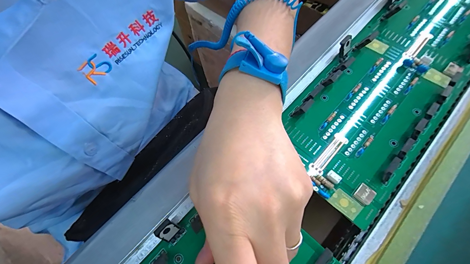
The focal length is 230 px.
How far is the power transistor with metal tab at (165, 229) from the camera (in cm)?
19.2
